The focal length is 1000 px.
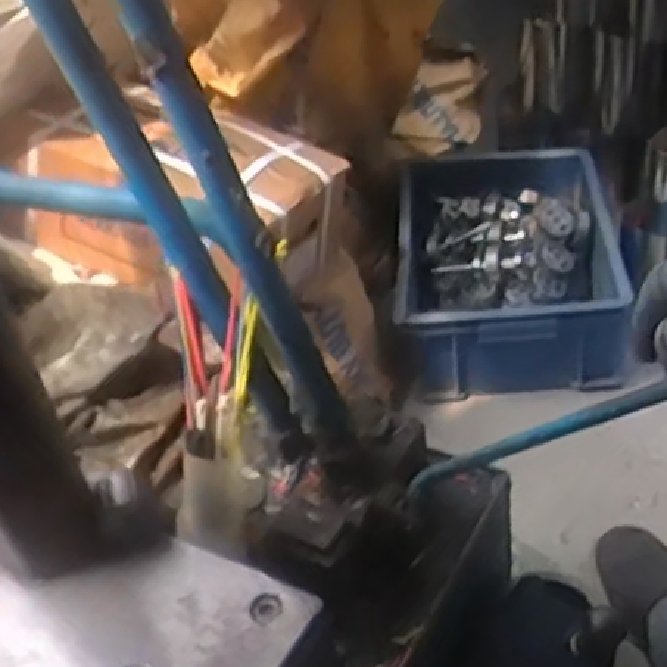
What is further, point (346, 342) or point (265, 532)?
point (346, 342)

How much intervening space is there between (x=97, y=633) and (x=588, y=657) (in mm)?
383

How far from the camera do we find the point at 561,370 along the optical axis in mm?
1264

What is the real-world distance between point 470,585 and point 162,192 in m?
0.413

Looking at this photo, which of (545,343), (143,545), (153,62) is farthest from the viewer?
(545,343)

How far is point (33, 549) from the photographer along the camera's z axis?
61.7cm

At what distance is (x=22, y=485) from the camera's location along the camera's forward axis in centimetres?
59.9

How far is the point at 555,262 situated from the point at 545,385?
0.579ft

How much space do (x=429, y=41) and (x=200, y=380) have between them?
1.008 meters

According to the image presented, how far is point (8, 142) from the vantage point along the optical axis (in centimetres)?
113.2

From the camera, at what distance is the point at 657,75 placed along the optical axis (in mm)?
1330

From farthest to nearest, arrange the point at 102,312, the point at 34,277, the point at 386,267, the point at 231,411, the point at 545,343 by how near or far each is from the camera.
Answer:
the point at 386,267 → the point at 545,343 → the point at 34,277 → the point at 102,312 → the point at 231,411

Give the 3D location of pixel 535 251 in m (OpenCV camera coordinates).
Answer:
(0.277, -0.113, 1.356)

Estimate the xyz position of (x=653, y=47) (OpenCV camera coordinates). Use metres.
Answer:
(0.428, -0.383, 1.312)

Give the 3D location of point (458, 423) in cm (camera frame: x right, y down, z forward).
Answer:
(16.2, 11.7, 128.5)

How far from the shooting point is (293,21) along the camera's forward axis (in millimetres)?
1108

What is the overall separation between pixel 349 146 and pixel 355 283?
0.750 feet

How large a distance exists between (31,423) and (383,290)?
0.822 metres

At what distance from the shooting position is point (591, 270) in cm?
135.7

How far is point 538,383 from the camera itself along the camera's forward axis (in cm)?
128.2

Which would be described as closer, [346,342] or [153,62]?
[153,62]

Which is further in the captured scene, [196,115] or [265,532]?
[265,532]

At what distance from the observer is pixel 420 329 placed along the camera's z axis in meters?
1.248
